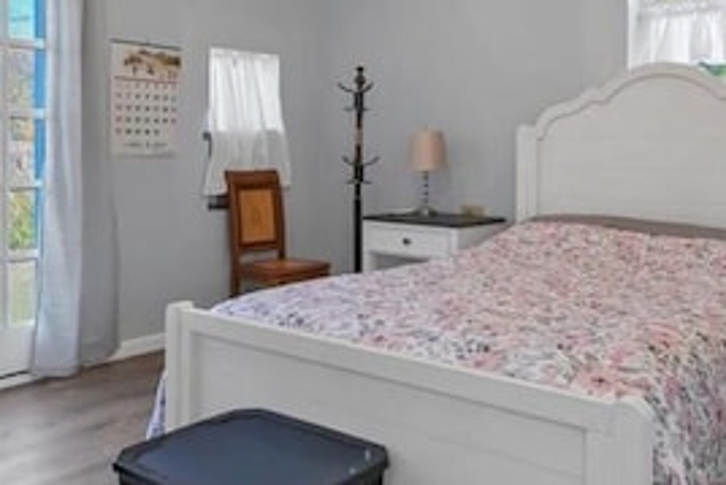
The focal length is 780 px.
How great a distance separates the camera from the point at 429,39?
455 cm

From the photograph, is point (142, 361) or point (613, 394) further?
point (142, 361)

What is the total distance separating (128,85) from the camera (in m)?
4.19

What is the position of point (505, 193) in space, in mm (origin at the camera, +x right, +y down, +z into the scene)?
(814, -280, 4299)

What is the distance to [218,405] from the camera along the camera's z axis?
2408mm

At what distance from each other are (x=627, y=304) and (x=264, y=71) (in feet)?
10.3

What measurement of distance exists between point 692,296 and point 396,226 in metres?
2.03

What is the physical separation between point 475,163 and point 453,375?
9.16ft

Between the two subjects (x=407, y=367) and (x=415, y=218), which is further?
(x=415, y=218)

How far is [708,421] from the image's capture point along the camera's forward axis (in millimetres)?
1791

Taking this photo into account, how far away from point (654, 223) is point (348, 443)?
199cm

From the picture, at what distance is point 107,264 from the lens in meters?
4.12

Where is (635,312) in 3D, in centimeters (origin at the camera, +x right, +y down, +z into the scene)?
(78, 20, 216)

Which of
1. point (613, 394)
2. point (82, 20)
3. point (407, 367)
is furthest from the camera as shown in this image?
point (82, 20)

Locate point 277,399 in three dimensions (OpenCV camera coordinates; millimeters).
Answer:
(-219, 424, 2235)

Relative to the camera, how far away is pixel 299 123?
5.06 m

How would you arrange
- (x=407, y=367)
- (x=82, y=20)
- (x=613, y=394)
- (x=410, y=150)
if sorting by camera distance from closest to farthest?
(x=613, y=394)
(x=407, y=367)
(x=82, y=20)
(x=410, y=150)

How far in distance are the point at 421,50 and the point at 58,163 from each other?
2.06m

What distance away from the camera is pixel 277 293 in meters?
2.60

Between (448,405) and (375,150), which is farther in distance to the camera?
(375,150)

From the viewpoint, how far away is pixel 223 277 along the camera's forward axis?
4761mm

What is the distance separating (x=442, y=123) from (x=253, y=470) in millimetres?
3041

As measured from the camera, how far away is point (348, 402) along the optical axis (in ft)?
6.72
